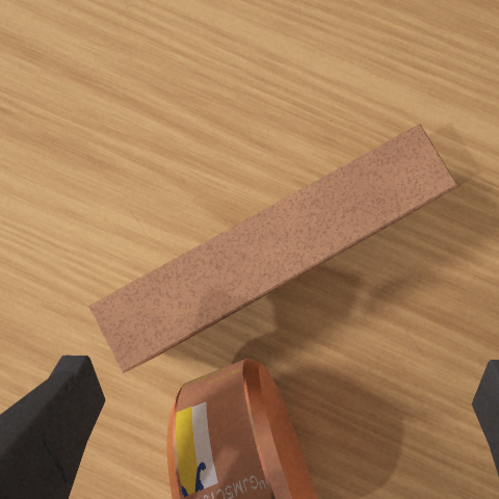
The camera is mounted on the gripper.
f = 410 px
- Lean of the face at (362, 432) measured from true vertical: 90 degrees
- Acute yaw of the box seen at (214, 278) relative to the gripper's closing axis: 30 degrees
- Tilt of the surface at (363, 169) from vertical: 90 degrees
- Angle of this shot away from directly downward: 8 degrees
